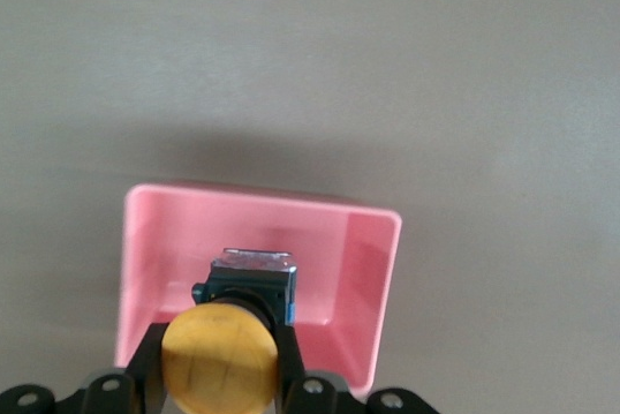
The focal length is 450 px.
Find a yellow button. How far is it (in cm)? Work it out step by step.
Position in the image: (219, 354)
Edges: (163, 364), (277, 364)
Span in the image = 277 - 163 = 114 px
True span: about 3.5 cm
Distance from the camera = focal length * true span / span in the image = 450 * 3.5 / 114 = 13.8 cm
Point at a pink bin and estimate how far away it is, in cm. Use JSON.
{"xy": [341, 245], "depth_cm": 31.0}
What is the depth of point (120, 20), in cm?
27.7
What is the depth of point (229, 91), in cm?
28.8
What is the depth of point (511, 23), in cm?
29.3
